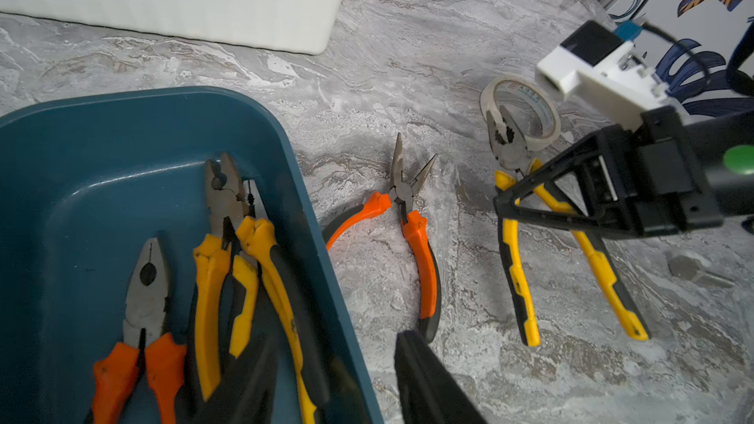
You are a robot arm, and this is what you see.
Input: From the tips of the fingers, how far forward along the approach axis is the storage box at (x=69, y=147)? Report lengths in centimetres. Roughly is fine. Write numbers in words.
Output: eleven centimetres
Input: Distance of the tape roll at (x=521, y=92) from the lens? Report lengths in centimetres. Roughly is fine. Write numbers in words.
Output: thirty-eight centimetres
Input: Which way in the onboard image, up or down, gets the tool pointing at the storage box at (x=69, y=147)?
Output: up
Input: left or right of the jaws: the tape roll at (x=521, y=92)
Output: right
